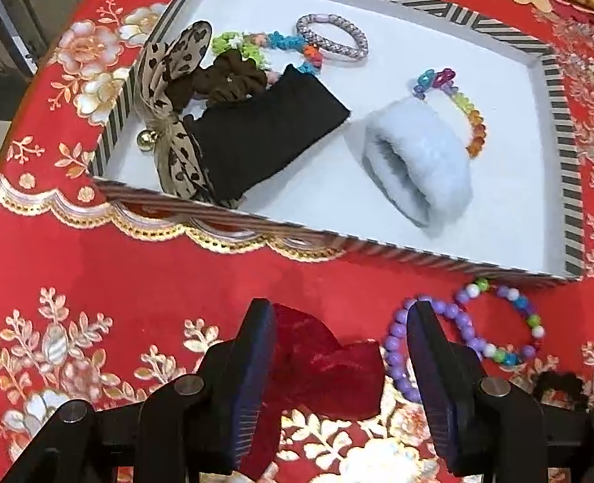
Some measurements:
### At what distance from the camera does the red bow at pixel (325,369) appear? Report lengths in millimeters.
207 millimeters

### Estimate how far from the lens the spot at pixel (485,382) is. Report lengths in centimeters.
7.7 centimeters

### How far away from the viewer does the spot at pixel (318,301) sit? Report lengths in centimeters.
23.8 centimeters

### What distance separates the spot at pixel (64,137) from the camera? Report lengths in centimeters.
24.7 centimeters

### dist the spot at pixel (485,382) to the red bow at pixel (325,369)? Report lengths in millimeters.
138 millimeters

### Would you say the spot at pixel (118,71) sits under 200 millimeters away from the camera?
no

